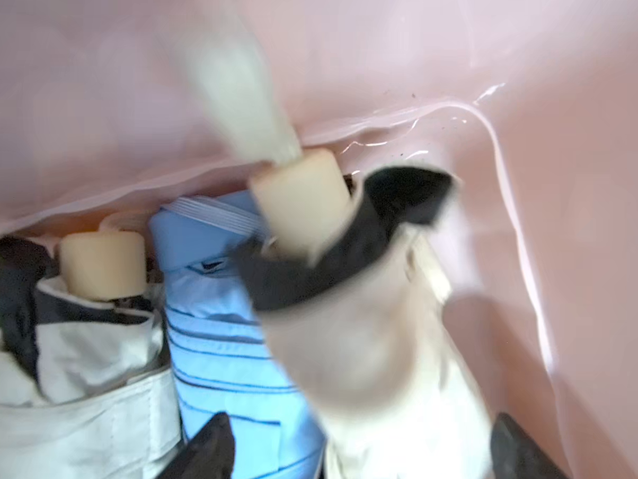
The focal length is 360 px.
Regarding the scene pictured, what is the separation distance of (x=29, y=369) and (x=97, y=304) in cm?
2.6

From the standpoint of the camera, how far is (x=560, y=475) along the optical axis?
0.069 m

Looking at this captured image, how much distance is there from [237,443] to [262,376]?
0.025 meters

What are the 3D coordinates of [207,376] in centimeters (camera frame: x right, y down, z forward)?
(-4.1, 4.9, 14.3)

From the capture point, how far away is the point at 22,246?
13.9 cm

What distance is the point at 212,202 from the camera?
15.1 cm

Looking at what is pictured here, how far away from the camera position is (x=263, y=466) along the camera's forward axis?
0.141 metres

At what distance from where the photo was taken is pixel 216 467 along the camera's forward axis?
85 millimetres

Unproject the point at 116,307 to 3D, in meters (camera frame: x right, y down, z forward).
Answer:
(-0.074, 0.024, 0.144)

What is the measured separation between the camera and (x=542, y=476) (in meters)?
0.070

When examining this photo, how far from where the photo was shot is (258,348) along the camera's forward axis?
0.143 m

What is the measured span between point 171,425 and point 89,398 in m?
0.033

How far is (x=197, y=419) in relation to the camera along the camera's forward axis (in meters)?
0.144

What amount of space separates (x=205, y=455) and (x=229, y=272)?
0.074 meters

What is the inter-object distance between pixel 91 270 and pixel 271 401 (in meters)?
0.078

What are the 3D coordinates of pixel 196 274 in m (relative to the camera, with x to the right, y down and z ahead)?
(-0.046, 0.012, 0.145)

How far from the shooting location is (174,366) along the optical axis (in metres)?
0.147
